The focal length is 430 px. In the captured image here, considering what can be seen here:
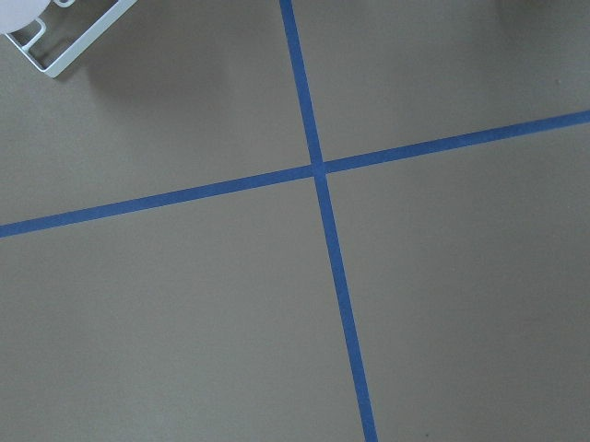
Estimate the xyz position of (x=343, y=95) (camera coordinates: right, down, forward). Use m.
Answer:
(0.039, -0.106, 0.353)

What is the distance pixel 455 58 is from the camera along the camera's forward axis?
35.2 centimetres

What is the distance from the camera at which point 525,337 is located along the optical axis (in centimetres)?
34.4

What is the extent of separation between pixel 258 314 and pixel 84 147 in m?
0.20

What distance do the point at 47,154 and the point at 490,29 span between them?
15.04 inches

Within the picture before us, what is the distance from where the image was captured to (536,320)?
0.34m

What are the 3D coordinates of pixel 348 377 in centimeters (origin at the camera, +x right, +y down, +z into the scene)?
(4.3, 12.4, 34.7)

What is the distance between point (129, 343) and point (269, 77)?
0.815ft

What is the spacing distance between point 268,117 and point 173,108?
0.08 m

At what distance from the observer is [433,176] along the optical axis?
35.0 cm

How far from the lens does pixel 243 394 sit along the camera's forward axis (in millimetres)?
350

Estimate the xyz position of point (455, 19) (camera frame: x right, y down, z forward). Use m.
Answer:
(0.132, -0.168, 0.352)

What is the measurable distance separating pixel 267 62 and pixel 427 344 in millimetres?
266

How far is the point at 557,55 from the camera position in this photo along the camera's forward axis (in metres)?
0.35

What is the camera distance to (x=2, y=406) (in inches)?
13.98

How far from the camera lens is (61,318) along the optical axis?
35.5cm

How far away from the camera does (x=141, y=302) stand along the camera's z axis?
0.35m

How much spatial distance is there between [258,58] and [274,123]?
5.6 cm
